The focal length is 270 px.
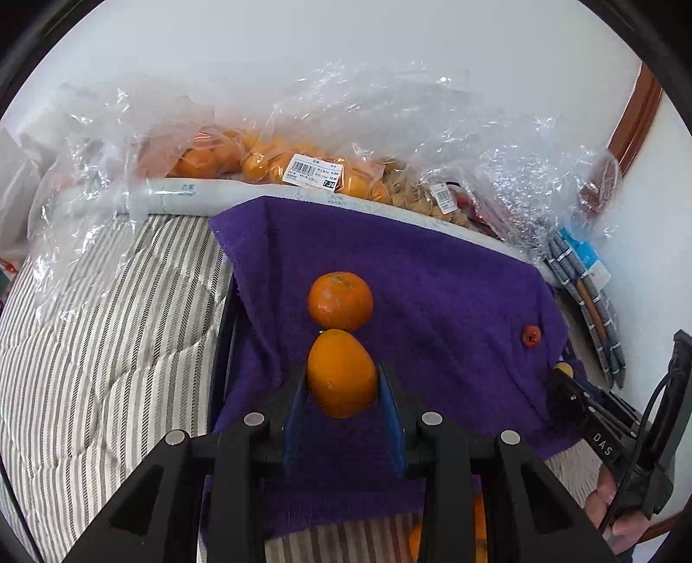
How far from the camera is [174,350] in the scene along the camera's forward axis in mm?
143

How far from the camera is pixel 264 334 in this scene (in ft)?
0.48

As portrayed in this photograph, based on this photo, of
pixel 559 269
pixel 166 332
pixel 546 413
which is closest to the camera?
pixel 166 332

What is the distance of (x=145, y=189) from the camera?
6.73 inches

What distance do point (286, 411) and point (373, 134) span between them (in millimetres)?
309

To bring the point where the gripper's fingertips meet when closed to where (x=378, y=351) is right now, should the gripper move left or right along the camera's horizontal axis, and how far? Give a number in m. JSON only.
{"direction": "right", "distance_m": 0.025}

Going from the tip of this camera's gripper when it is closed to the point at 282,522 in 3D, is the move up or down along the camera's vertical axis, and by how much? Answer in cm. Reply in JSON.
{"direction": "down", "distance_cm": 8.2}

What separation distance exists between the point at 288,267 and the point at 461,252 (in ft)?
0.54

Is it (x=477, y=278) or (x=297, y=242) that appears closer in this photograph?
(x=297, y=242)

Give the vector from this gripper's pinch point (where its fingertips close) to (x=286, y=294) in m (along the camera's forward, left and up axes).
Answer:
(0.050, 0.037, 0.039)

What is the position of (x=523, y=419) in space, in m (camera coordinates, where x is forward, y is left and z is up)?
(0.173, -0.157, -0.102)

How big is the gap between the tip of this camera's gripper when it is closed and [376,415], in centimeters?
4.6

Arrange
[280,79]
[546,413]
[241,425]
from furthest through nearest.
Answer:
[280,79], [546,413], [241,425]

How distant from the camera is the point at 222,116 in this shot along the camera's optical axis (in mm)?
245

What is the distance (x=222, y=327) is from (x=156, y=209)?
0.16 meters

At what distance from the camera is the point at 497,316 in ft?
0.76

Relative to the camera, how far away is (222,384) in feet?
0.37

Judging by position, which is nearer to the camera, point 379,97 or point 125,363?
point 125,363

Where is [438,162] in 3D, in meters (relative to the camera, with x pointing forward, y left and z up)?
(0.276, -0.117, 0.166)

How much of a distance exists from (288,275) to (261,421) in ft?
0.42

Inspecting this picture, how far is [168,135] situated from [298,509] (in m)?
0.30

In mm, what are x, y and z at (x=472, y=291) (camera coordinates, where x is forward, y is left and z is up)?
(241, -129, 9)

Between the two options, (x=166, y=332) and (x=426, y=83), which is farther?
(x=426, y=83)

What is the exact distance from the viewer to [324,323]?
16.2 centimetres

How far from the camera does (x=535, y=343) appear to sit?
8.42 inches

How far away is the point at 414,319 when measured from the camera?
0.20m

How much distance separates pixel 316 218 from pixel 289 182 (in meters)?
0.08
